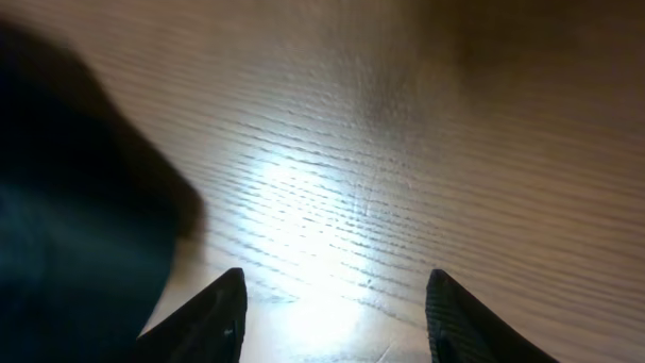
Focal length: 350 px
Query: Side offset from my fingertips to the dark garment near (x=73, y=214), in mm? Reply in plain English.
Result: I need to move sideways to line up with the dark garment near (x=73, y=214), and the move is 131 mm left.
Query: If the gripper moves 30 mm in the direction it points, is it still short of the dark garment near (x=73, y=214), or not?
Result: yes
